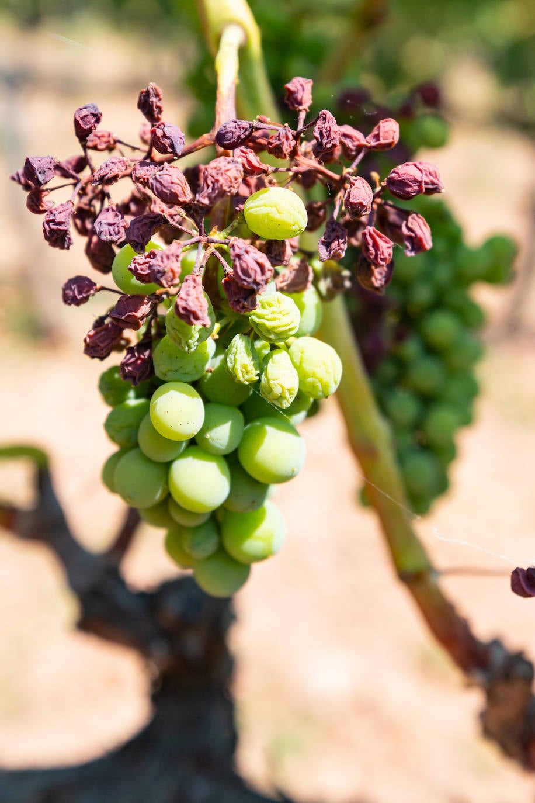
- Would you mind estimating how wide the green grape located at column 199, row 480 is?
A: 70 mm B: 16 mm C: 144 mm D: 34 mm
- B: 16 mm
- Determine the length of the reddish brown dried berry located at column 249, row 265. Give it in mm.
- 13 mm
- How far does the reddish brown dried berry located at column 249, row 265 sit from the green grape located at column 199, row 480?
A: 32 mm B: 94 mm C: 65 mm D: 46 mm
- C: 65 mm
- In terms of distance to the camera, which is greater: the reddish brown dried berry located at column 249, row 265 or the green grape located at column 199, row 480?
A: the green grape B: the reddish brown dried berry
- A: the green grape
